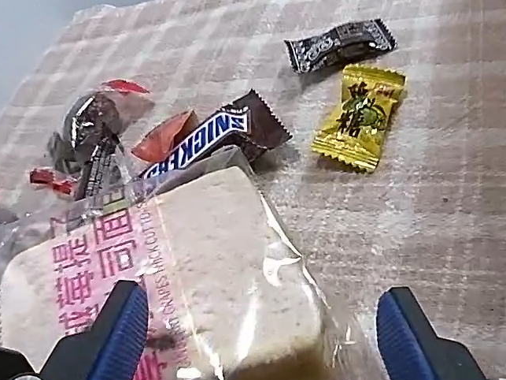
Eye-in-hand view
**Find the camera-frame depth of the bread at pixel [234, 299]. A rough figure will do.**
Roughly 13 centimetres from the viewpoint.

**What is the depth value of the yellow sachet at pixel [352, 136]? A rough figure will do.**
Maybe 19 centimetres.

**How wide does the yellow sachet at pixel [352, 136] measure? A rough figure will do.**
I'd estimate 2 centimetres.

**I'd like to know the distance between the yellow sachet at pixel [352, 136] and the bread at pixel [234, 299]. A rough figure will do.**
It's about 9 centimetres.

